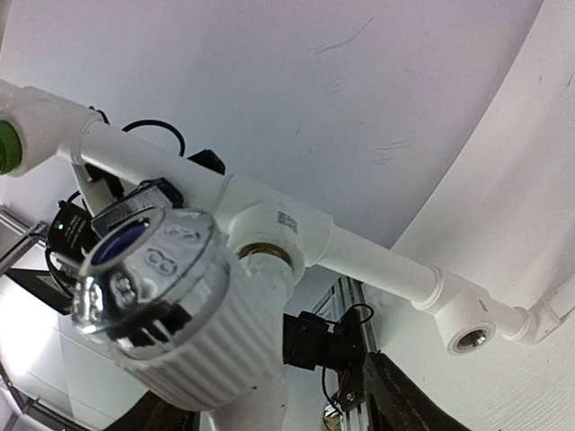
### Pick the nearer of the surface at (380, 259) and the surface at (540, 179).
[A] the surface at (540, 179)
[B] the surface at (380, 259)
B

### The surface at (296, 215) is how far from the camera?
[A] 0.154 metres
[B] 0.322 metres
A

### what is distance of the surface at (116, 106) to the camera
[A] 0.303 metres
[B] 0.500 metres
B

### What's the depth to the surface at (163, 279)?
[A] 0.037 metres
[B] 0.057 metres
B

### Does the surface at (336, 213) appear closer to the camera than the surface at (53, 357) in this picture?
[A] Yes
[B] No
A

